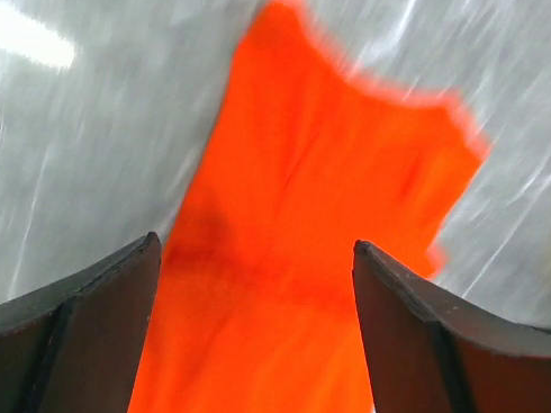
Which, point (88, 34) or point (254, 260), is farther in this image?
point (254, 260)

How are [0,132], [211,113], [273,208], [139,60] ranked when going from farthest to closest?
[273,208], [211,113], [139,60], [0,132]

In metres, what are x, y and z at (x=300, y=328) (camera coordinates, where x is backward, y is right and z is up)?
(-0.346, 0.020, -0.095)

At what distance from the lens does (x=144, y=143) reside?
10.57 inches

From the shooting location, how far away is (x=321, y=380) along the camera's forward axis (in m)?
0.37

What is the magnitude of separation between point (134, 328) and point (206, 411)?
22.9cm

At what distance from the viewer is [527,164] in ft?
1.48

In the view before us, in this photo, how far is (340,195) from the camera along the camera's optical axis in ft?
1.09

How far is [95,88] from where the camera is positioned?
249 millimetres

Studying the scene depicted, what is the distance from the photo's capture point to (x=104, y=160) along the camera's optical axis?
26.0 centimetres

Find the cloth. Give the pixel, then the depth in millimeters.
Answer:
[331,205], 332 millimeters

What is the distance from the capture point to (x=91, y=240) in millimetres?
266

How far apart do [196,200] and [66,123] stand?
3.49 inches

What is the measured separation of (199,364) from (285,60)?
21.7cm

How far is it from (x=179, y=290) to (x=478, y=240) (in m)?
0.30

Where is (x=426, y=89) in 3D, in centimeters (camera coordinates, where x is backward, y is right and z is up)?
(-36.5, 12.6, 9.8)

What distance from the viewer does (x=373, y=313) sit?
12.1 centimetres

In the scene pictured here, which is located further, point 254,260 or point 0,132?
point 254,260
